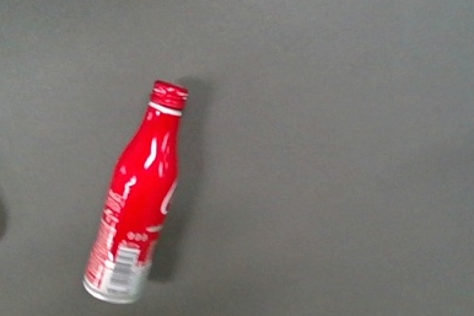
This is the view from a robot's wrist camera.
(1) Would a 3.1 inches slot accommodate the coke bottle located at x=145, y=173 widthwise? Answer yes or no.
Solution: yes
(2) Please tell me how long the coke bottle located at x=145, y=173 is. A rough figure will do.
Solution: around 7 inches
